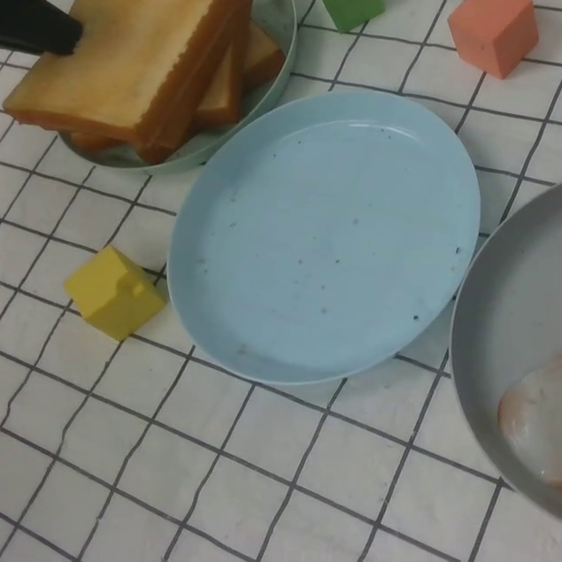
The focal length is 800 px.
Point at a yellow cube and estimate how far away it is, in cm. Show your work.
Pixel: (116, 297)
Edge pixels: (87, 262), (139, 327)
Span in the image = √((139 - 87)² + (327 - 262)²) = 83 px
Physical span ≈ 4.8 cm
Distance from the camera = focal length · physical span / span in the image = 800 · 4.8 / 83 = 46.3 cm
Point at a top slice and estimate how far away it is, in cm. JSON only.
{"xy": [100, 91], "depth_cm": 48.0}
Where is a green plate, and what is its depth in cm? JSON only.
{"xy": [273, 5], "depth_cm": 55.6}
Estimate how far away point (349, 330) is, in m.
0.433
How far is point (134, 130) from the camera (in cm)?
45.9
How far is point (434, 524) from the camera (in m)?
0.374
